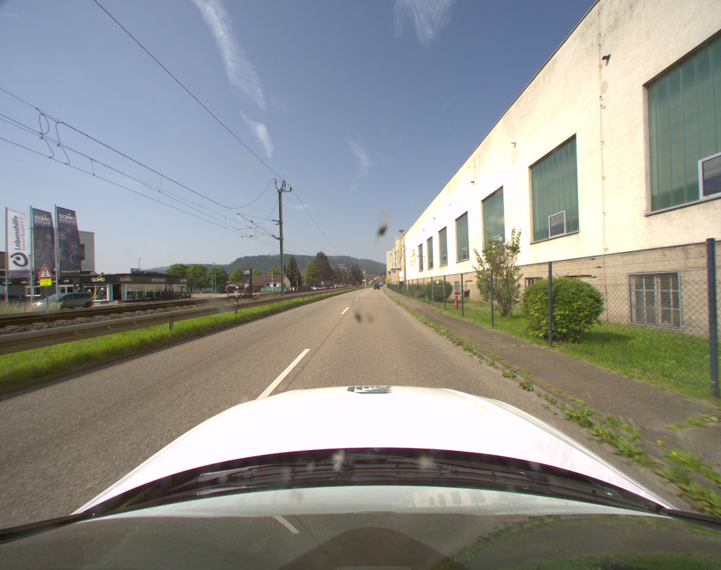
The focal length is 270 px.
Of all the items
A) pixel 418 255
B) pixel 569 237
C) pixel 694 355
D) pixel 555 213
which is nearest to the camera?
pixel 694 355

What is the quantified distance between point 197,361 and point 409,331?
5994 millimetres

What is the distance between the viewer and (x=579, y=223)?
10689 mm

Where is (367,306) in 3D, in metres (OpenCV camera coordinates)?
(0.15, 1.60, 18.63)

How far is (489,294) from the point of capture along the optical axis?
10.6m

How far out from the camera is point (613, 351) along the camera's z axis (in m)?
4.98

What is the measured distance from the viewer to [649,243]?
26.9 ft

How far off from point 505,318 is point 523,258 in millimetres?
6400

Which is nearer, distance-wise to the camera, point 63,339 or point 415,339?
point 63,339

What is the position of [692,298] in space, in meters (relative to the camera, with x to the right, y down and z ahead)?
(8.62, 0.39, 7.11)

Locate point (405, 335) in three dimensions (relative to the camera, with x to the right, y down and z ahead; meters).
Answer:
(1.20, 1.55, 8.10)

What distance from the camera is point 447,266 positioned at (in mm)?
27619

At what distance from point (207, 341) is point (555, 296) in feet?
29.1

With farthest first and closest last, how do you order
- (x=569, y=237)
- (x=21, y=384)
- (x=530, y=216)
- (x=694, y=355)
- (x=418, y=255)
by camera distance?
(x=418, y=255) → (x=530, y=216) → (x=569, y=237) → (x=694, y=355) → (x=21, y=384)

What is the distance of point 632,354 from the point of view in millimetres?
5011

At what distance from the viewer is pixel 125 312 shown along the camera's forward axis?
39.5ft

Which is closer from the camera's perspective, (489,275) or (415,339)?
(415,339)

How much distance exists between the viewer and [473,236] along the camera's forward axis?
830 inches

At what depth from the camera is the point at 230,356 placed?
5.83 metres

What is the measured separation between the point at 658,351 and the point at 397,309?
38.6 feet

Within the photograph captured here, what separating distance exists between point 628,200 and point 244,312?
15656 mm

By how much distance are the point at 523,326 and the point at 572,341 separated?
1.10 m
